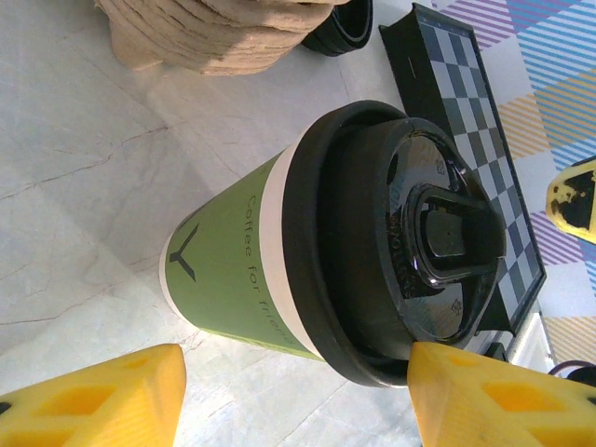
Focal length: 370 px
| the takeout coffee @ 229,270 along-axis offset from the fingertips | 3.1 centimetres |
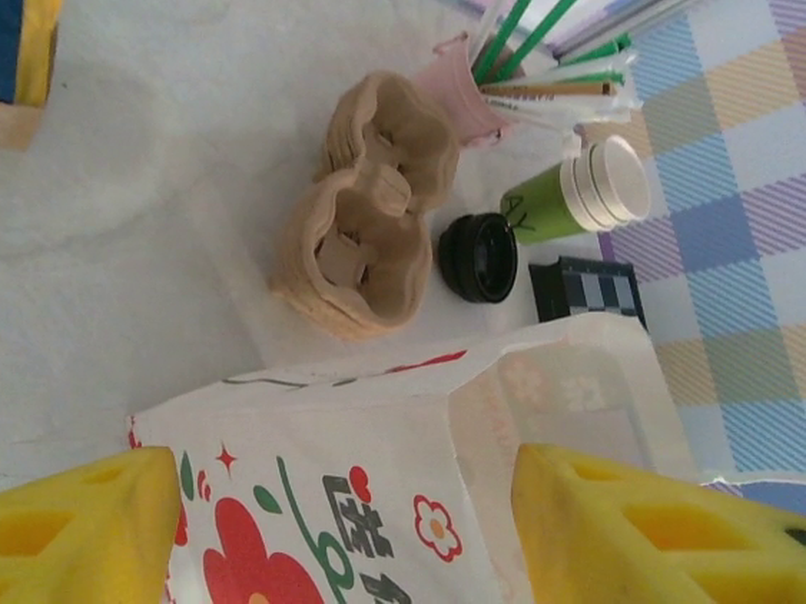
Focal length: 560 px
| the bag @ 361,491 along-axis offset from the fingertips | 5.7 centimetres |
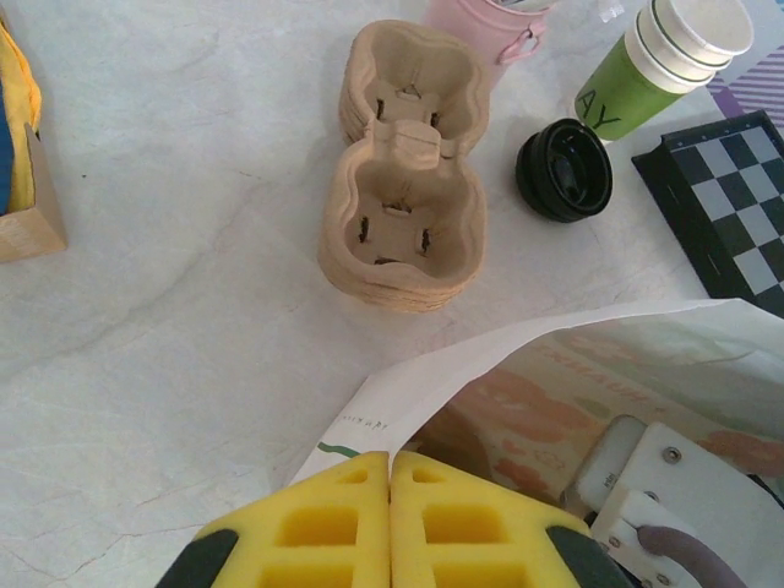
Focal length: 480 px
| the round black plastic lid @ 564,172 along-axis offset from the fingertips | 38.1 centimetres |
